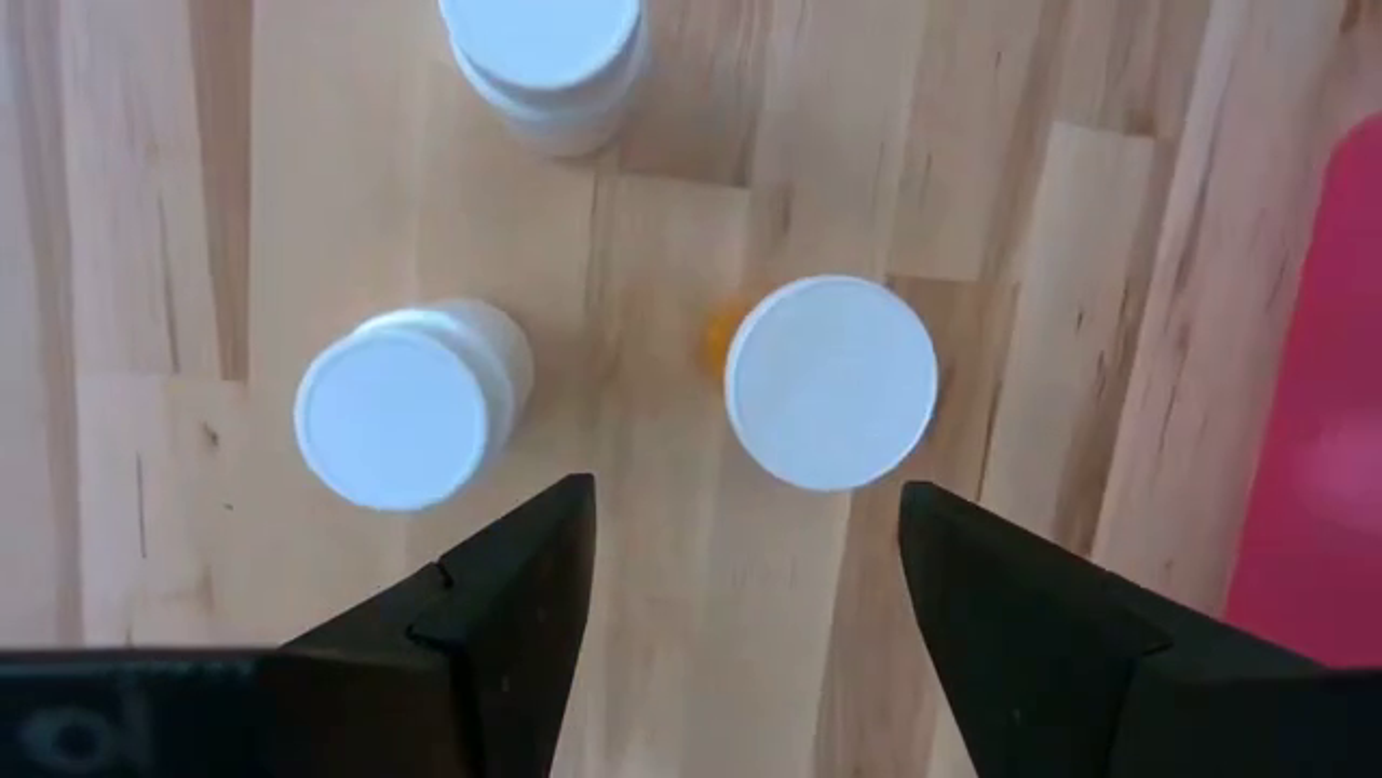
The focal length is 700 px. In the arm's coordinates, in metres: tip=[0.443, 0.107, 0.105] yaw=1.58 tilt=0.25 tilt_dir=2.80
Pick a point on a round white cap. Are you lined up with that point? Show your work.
Round white cap: at (832, 368)
Going straight down, the gripper lands at: (702, 422)
Offset right in the picture ≈ 0.021 m
Offset up in the picture ≈ 0.020 m
Picture right, in the arm's axes = (cos(yaw), sin(yaw)) = (cos(1.58), sin(1.58)) = (-0.009, 1.000)
Picture up, in the arm's axes = (-sin(yaw), cos(yaw)) = (-1.000, -0.009)
Move = offset right × picture right + offset up × picture up = 0.021 × (-0.009, 1.000) + 0.020 × (-1.000, -0.009) = (-0.020, 0.021) m
Goal = tip + move = (0.443, 0.107) + (-0.020, 0.021) = (0.423, 0.128) m
Length of the move = √((-0.020)² + 0.021²) = 0.029 m
Lined up (within 0.02 m)? 0.029 ≥ 0.02, so no
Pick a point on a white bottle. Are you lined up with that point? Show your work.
White bottle: at (549, 52)
Going straight down, the gripper lands at: (702, 422)
Offset right in the picture ≈ -0.033 m
Offset up in the picture ≈ 0.077 m
Picture right, in the arm's axes = (cos(yaw), sin(yaw)) = (cos(1.58), sin(1.58)) = (-0.009, 1.000)
Picture up, in the arm's axes = (-sin(yaw), cos(yaw)) = (-1.000, -0.009)
Move = offset right × picture right + offset up × picture up = -0.033 × (-0.009, 1.000) + 0.077 × (-1.000, -0.009) = (-0.077, -0.034) m
Goal = tip + move = (0.443, 0.107) + (-0.077, -0.034) = (0.366, 0.073) m
Length of the move = √((-0.077)² + (-0.034)²) = 0.084 m
Lined up (within 0.02 m)? 0.084 ≥ 0.02, so no
